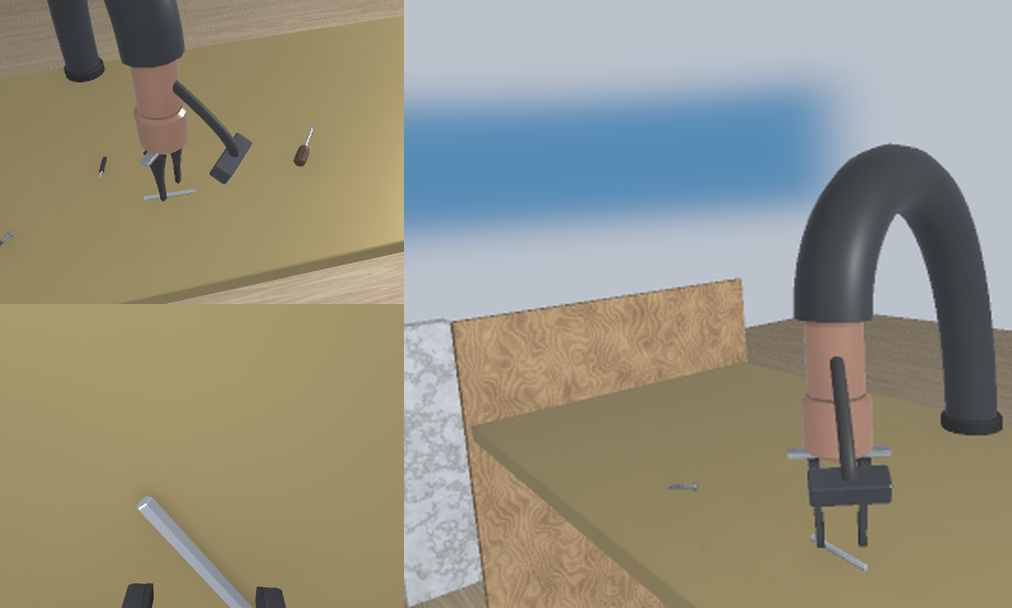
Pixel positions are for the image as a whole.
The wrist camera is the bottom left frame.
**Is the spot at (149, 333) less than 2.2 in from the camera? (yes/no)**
No.

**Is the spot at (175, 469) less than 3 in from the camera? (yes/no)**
No.

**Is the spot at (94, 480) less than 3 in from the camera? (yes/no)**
No.

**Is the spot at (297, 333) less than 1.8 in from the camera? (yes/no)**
No.

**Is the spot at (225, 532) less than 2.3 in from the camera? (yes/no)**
No.

